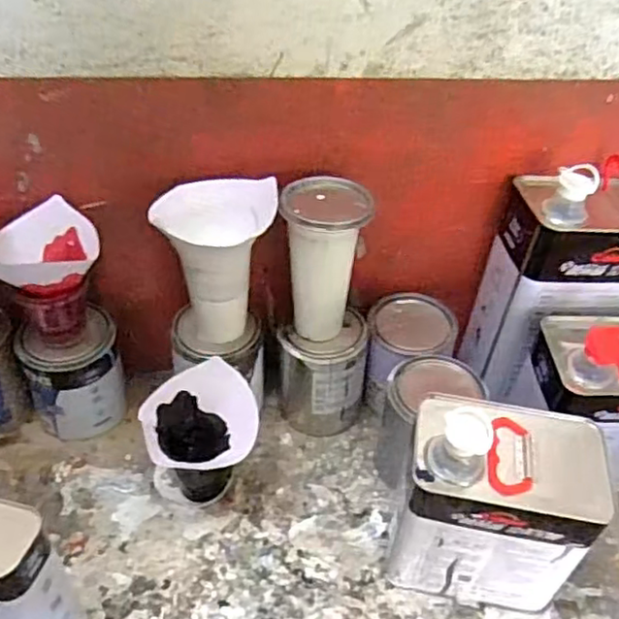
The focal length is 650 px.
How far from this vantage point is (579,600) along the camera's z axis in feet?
2.132

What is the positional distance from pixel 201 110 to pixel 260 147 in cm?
7.8

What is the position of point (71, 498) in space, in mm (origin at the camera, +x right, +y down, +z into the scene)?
(-263, 208, 712)

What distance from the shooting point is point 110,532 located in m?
0.682

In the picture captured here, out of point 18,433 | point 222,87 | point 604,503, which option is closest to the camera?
point 604,503

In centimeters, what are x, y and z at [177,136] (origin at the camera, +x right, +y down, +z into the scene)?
(-14.5, -18.9, 70.7)

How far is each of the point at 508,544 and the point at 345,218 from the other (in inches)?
13.08

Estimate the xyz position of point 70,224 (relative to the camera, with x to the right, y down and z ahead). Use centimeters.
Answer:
(-25.0, -8.9, 67.6)

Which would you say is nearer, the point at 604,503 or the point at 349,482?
the point at 604,503

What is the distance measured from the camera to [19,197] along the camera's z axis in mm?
662

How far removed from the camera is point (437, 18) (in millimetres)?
594

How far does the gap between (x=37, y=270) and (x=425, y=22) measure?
43.5 cm

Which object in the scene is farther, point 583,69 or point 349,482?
point 349,482

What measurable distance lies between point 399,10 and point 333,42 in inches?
2.57

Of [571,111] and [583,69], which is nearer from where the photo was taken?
[583,69]

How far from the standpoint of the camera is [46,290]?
63.3 cm

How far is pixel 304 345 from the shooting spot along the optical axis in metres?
0.729

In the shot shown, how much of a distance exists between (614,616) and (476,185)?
19.02 inches

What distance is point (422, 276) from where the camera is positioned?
0.810 m

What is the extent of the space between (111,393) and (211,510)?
0.184m

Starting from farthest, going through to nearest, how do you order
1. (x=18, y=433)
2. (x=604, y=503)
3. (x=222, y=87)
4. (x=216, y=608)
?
(x=18, y=433) → (x=222, y=87) → (x=216, y=608) → (x=604, y=503)

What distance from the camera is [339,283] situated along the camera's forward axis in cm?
67.7

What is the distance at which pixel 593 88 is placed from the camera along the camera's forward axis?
27.42 inches
